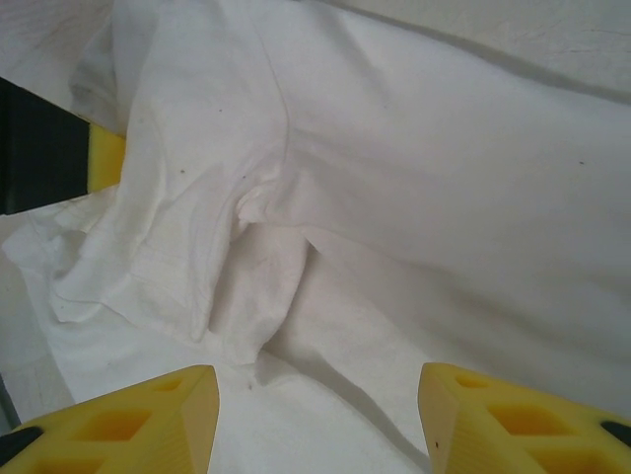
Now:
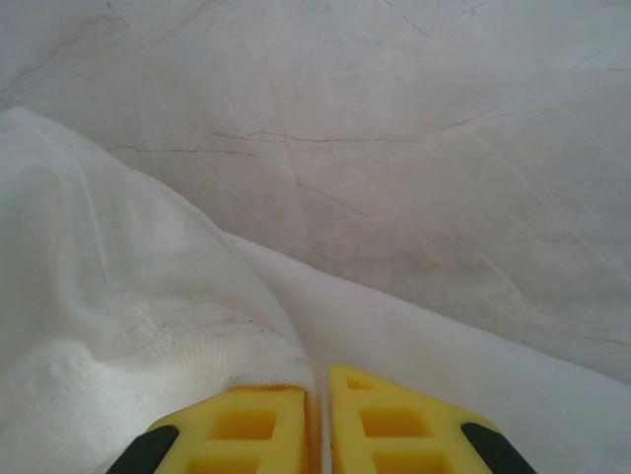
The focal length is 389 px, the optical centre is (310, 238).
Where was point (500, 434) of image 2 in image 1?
on the gripper
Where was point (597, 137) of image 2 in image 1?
out of view
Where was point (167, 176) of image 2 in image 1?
out of view
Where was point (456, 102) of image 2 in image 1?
out of view
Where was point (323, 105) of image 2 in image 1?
out of view
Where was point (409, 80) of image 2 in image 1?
out of view
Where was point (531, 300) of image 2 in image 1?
out of view
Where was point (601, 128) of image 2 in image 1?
out of view
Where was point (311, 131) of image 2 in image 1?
out of view
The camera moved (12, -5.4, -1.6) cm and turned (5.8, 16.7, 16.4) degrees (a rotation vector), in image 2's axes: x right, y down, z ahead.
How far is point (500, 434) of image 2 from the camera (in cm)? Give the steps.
Match in image 1: it moves with the camera, so can't triangulate
Estimated depth: about 6.0 cm
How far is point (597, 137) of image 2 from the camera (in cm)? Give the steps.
Match in image 1: out of view, so can't triangulate
Estimated depth: about 10.8 cm
